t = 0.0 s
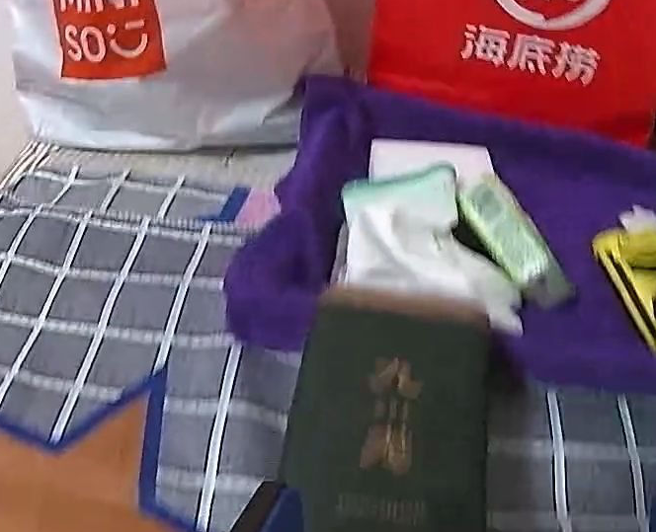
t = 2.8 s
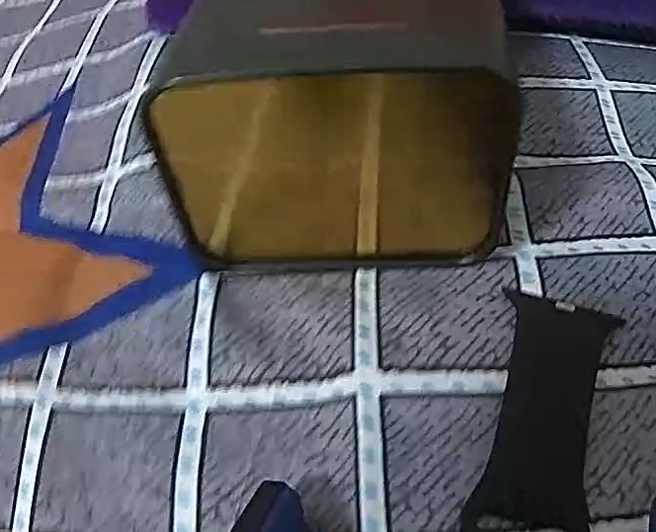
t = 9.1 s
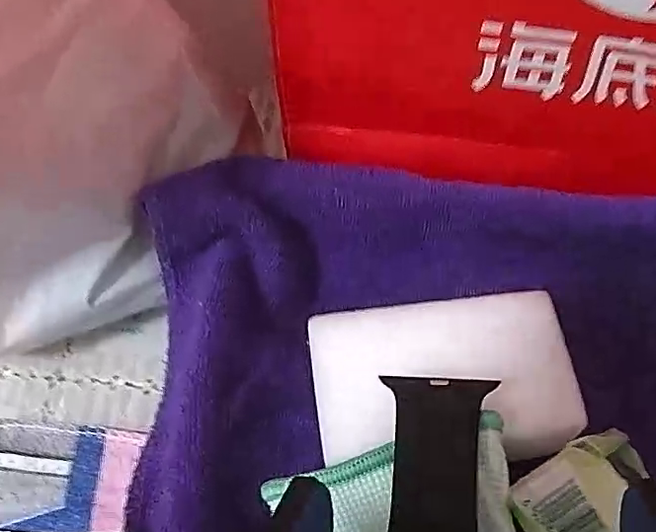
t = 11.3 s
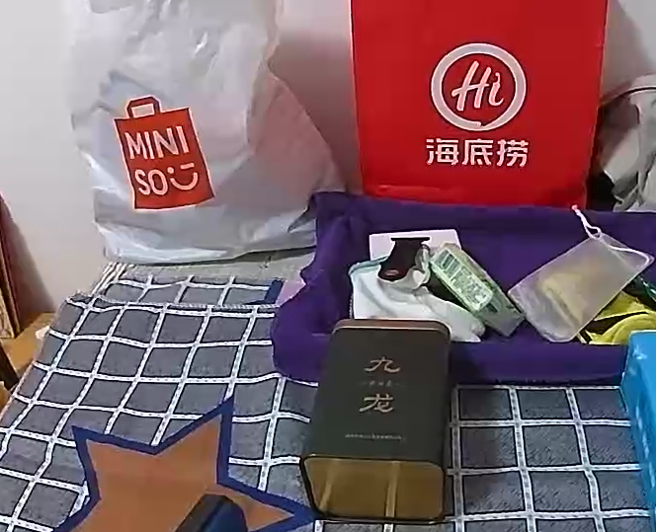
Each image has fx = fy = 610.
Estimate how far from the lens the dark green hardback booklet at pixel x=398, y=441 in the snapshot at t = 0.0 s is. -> Roughly 21.7 centimeters from the viewpoint.
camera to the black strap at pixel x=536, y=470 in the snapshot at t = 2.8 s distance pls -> That's 12.0 centimeters.
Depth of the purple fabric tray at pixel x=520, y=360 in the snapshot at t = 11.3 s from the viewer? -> That's 40.5 centimeters.
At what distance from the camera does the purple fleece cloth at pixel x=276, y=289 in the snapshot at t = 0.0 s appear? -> Somewhere near 29.7 centimeters.
